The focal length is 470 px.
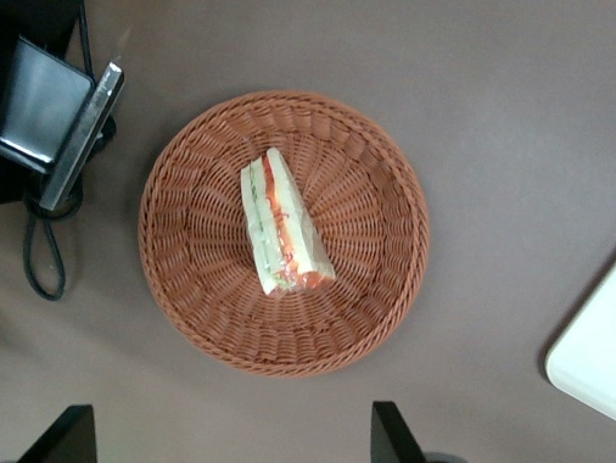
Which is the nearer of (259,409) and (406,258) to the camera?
(406,258)

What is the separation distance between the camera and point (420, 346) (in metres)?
0.545

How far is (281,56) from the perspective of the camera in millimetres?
494

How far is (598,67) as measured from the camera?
1.576 ft

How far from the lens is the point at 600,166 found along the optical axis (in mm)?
497

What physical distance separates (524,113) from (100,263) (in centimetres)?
49.4

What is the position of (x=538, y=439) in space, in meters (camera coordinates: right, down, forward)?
(0.276, 0.249, 0.557)

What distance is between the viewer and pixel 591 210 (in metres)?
0.506

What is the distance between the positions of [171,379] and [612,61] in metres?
0.593

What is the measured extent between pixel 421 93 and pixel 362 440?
0.410 meters

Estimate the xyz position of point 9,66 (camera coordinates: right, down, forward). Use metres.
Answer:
(-0.272, -0.150, 0.428)

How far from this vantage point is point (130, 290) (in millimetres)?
551

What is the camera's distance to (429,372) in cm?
55.0

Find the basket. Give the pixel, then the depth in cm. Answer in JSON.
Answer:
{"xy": [197, 308], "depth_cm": 51.4}

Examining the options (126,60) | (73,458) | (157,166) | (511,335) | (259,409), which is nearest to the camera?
(73,458)

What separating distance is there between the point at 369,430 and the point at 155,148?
0.417 meters

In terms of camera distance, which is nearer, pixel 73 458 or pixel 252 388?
pixel 73 458

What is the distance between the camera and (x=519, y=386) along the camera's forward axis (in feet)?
1.794
